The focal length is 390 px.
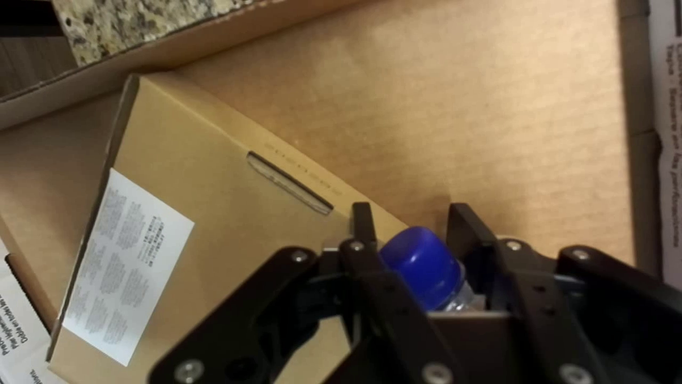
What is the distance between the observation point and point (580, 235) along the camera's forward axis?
175mm

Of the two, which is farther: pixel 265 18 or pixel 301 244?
pixel 301 244

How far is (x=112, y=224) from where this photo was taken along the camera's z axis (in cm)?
19.9

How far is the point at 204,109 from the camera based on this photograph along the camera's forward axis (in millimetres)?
178

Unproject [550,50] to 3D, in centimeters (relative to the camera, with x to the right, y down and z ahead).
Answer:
(8.1, -5.6, 15.3)

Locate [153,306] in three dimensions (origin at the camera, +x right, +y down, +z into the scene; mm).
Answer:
(-103, 62, 211)

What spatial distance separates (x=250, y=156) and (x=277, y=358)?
9.4 cm

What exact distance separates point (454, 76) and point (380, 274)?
100 millimetres

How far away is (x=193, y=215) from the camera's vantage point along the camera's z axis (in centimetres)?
18.7

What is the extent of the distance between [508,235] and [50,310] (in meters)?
0.327

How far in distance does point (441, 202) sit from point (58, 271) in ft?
0.884

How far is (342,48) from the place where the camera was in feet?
0.567

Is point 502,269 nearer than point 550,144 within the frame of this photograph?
Yes

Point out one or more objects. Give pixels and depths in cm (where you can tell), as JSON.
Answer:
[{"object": "cap", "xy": [418, 258]}, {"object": "tan packing box", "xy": [224, 256], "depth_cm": 19.0}, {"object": "white label", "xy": [127, 267], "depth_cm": 20.6}, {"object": "shallow brown-lined tray", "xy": [505, 106], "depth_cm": 16.4}]

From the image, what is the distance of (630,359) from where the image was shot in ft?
0.341

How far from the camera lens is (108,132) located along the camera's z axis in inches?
8.76

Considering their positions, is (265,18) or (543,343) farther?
(265,18)

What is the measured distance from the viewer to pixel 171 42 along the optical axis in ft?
0.500
